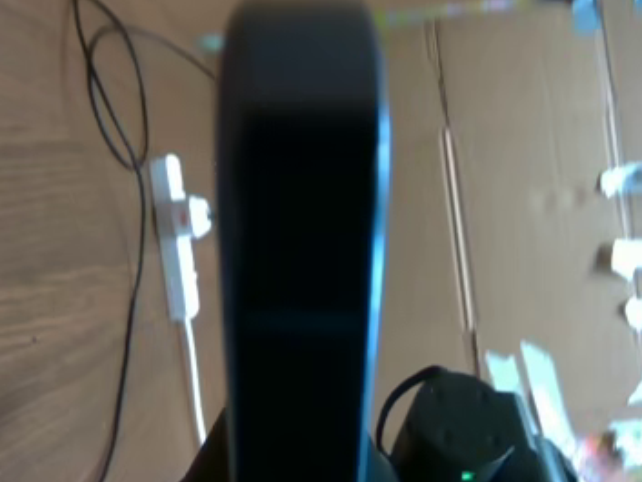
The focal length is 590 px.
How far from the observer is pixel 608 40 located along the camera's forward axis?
1094 millimetres

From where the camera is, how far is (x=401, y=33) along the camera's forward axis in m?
1.110

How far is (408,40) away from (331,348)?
1.134 m

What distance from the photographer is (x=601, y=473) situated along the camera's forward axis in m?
1.142

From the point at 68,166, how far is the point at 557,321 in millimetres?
930

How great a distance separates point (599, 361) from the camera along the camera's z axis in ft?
3.703

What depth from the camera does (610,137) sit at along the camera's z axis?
1.104 m

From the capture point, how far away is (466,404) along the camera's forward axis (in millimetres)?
344

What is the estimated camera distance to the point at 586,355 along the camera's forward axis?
1129 mm

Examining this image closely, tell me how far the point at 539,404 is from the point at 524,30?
0.704m

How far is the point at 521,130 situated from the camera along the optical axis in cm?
110.9

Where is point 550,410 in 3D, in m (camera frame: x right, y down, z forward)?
(0.429, 0.316, 1.137)

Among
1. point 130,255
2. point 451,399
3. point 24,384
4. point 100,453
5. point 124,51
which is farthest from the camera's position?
point 124,51

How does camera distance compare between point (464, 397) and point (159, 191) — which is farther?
point (159, 191)

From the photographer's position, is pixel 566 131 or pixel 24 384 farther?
pixel 566 131

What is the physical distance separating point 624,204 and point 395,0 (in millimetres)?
566

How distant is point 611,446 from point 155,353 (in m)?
0.905

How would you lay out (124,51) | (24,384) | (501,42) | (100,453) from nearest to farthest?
(24,384) < (100,453) < (124,51) < (501,42)

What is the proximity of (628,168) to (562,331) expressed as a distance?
0.328 m

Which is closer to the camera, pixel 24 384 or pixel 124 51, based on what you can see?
pixel 24 384

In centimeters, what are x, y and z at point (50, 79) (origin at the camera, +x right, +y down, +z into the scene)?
(-23.5, -14.1, 49.8)

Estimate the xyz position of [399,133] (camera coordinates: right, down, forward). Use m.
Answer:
(0.147, -0.204, 1.119)

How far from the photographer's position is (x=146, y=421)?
24.68 inches
